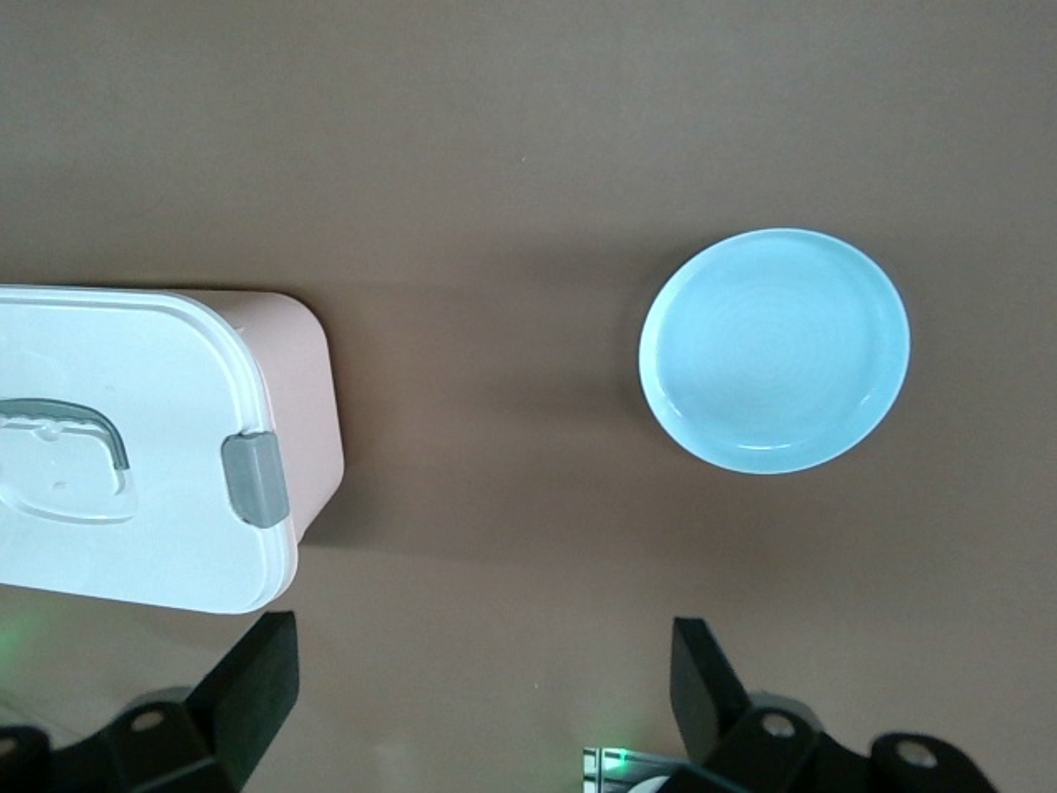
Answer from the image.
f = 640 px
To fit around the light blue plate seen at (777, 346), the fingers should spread 7 inches.
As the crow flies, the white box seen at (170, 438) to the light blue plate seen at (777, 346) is 17 inches.
